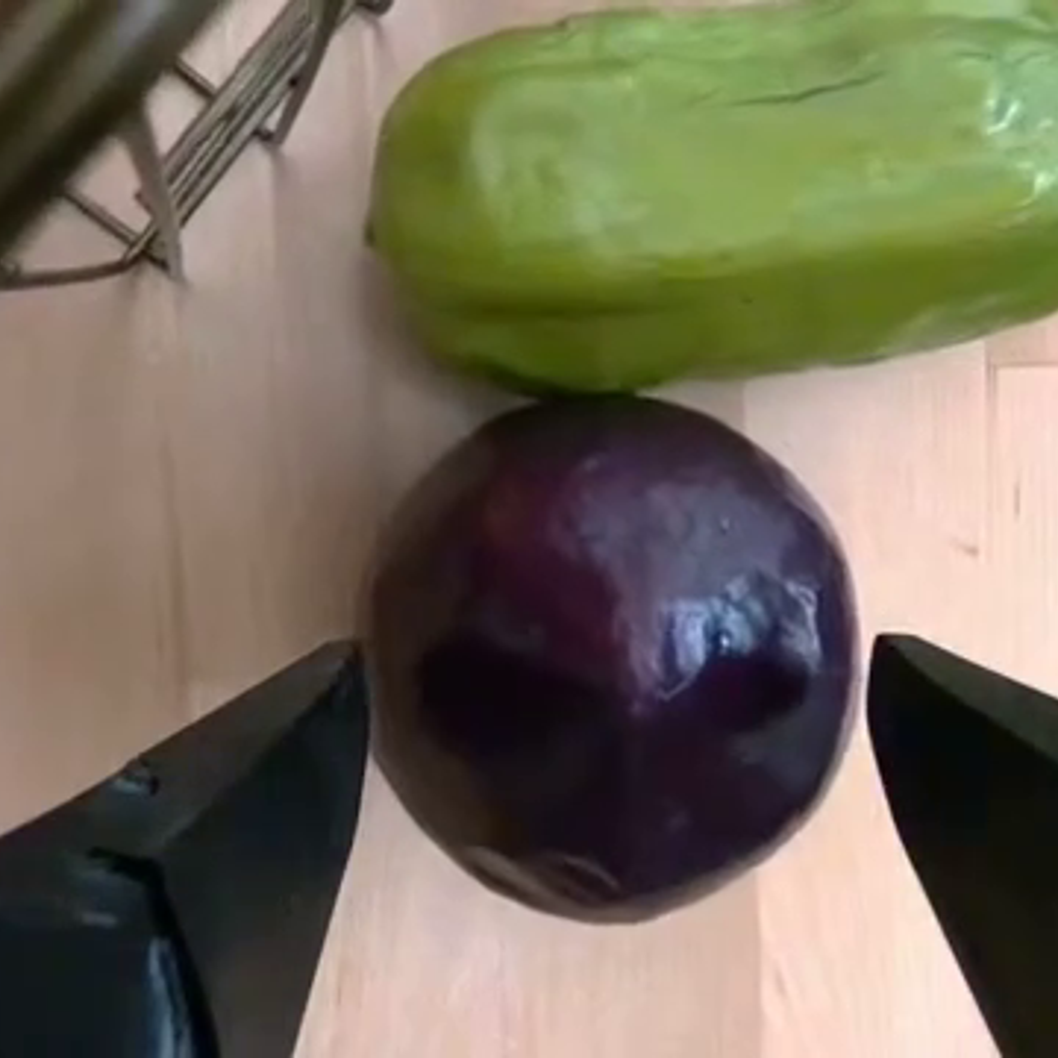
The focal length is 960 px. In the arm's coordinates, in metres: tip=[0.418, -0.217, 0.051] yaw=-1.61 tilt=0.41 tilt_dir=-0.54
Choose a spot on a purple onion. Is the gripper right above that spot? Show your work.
Purple onion: pixel (612, 653)
Where the gripper would land: (611, 692)
Error right in the picture ≈ -0.001 m
Error up in the picture ≈ 0.005 m
Picture right, in the arm's axes = (cos(yaw), sin(yaw)) = (cos(-1.61), sin(-1.61)) = (-0.039, -0.999)
Picture up, in the arm's axes = (-sin(yaw), cos(yaw)) = (0.999, -0.039)
Move = error right · picture right + error up · picture up = -0.001 · (-0.039, -0.999) + 0.005 · (0.999, -0.039) = (0.005, 0.001) m
Target = tip + move = (0.418, -0.217) + (0.005, 0.001) = (0.423, -0.216) m
Distance to move = √(0.005² + 0.001²) = 0.005 m
Lined up (within 0.02 m)? 0.005 < 0.02, so yes
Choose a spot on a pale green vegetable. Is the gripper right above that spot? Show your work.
Pale green vegetable: pixel (780, 183)
Where the gripper would land: (611, 692)
Error right in the picture ≈ 0.022 m
Error up in the picture ≈ 0.061 m
Picture right, in the arm's axes = (cos(yaw), sin(yaw)) = (cos(-1.61), sin(-1.61)) = (-0.039, -0.999)
Picture up, in the arm's axes = (-sin(yaw), cos(yaw)) = (0.999, -0.039)
Move = error right · picture right + error up · picture up = 0.022 · (-0.039, -0.999) + 0.061 · (0.999, -0.039) = (0.060, -0.024) m
Target = tip + move = (0.418, -0.217) + (0.060, -0.024) = (0.478, -0.241) m
Distance to move = √(0.060² + (-0.024)²) = 0.065 m
Lined up (within 0.02 m)? 0.065 ≥ 0.02, so no
